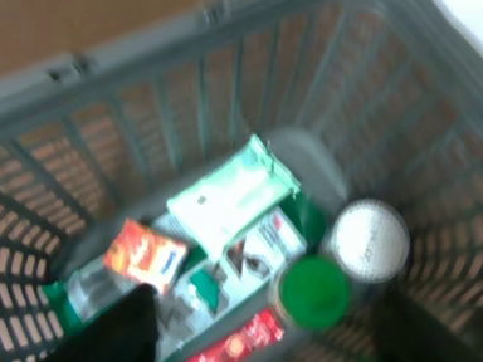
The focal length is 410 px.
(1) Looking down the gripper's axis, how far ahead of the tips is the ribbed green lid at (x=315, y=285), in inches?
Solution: 9.0 inches
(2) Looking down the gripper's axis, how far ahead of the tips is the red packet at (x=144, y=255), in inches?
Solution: 10.4 inches
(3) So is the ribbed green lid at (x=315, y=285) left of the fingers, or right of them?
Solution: right
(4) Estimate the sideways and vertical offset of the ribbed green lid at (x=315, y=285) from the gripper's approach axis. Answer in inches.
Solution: right: 1.9 inches; down: 8.2 inches
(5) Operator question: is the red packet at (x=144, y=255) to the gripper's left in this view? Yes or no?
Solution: yes
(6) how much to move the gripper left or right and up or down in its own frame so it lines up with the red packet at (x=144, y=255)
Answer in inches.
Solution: left: 5.0 inches; down: 8.0 inches
